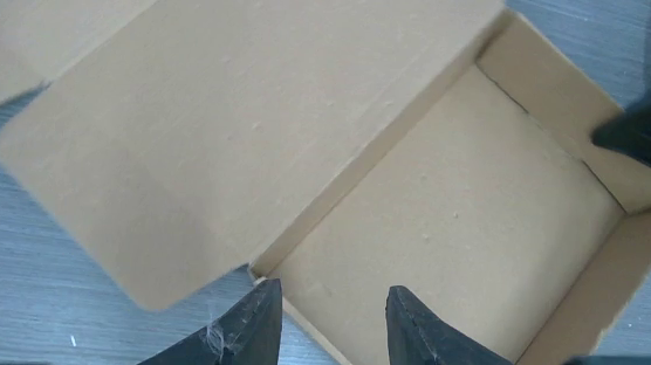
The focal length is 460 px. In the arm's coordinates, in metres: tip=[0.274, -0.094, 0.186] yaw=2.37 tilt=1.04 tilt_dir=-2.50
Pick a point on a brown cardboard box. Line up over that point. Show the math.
Brown cardboard box: pixel (344, 123)
Spot straight below the gripper: (267, 292)
Offset right in the picture ≈ 0.040 m
Offset up in the picture ≈ 0.106 m
Picture right, in the arm's axes = (cos(yaw), sin(yaw)) = (cos(2.37), sin(2.37)) = (-0.717, 0.697)
Picture up, in the arm's axes = (-sin(yaw), cos(yaw)) = (-0.697, -0.717)
Move = offset right * picture right + offset up * picture up = 0.040 * (-0.717, 0.697) + 0.106 * (-0.697, -0.717) = (-0.103, -0.048) m
Goal = tip + move = (0.274, -0.094) + (-0.103, -0.048) = (0.171, -0.142) m
Distance to move = sqrt((-0.103)^2 + (-0.048)^2) = 0.114 m
Already lined up (within 0.02 m)? 0.114 >= 0.02, so no
